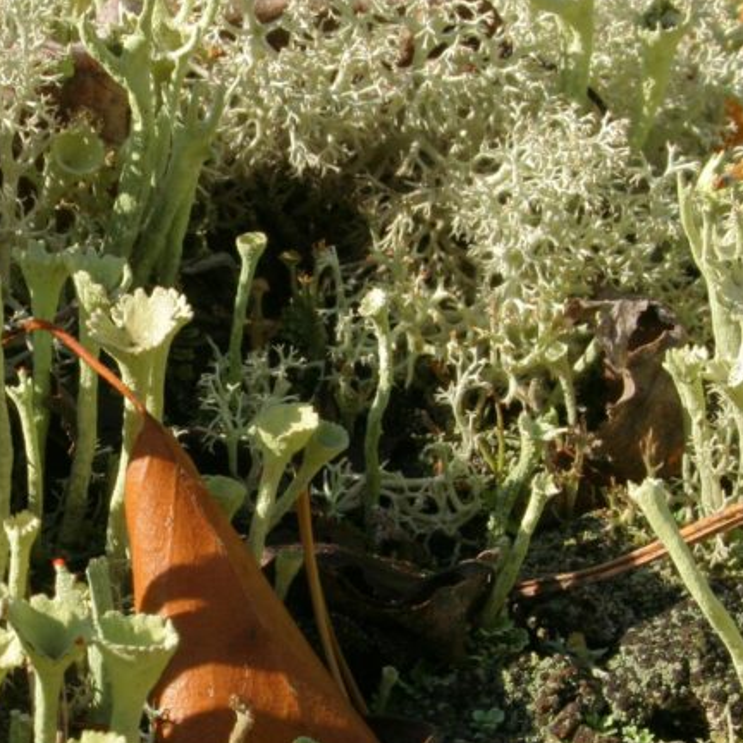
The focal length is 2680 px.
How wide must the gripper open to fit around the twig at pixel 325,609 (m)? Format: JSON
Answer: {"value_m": 0.001}
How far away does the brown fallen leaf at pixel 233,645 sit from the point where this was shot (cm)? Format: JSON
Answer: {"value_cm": 16.1}
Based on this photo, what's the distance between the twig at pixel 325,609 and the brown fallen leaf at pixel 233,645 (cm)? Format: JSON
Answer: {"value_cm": 1.2}
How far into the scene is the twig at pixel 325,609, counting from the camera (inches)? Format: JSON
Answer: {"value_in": 6.8}
